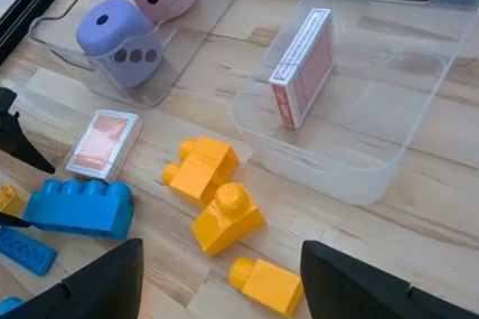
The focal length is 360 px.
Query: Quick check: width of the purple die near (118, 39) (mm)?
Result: Around 105 mm.
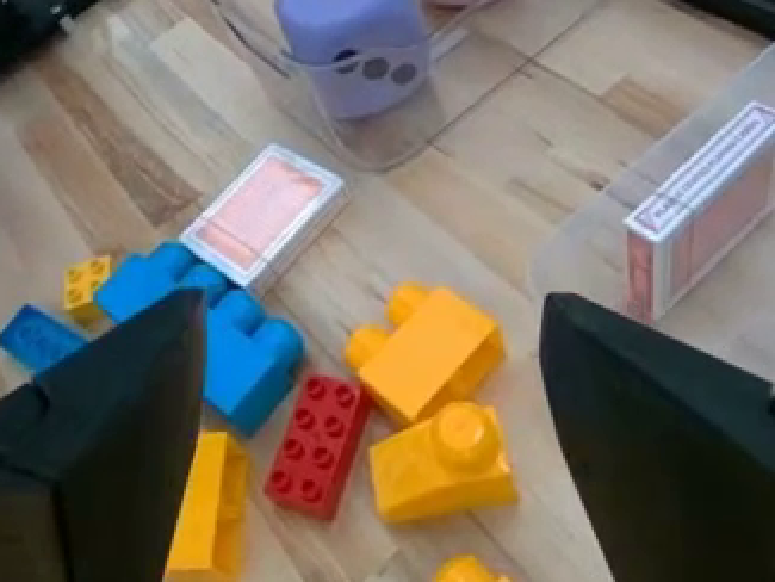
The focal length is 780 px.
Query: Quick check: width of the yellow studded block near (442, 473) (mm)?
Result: Around 44 mm.
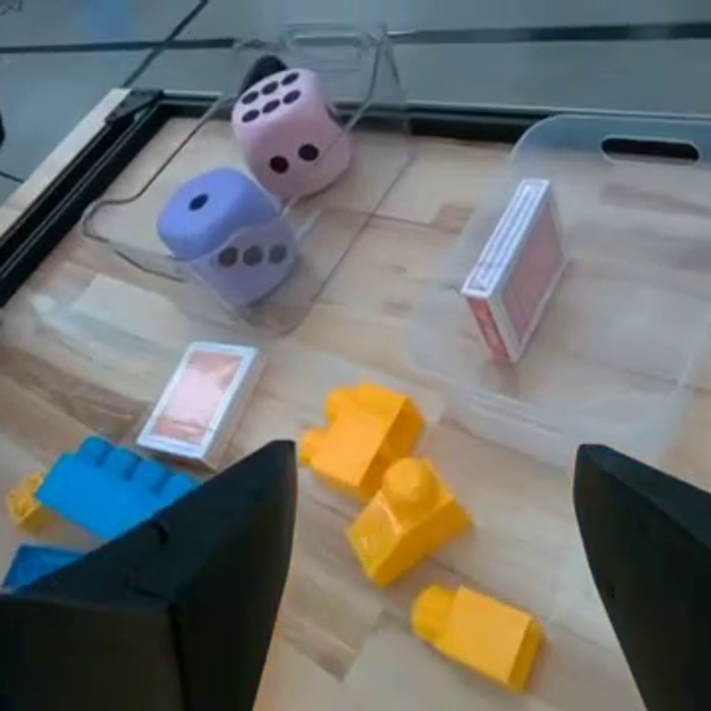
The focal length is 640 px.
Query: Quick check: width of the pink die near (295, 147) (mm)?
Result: Around 79 mm.
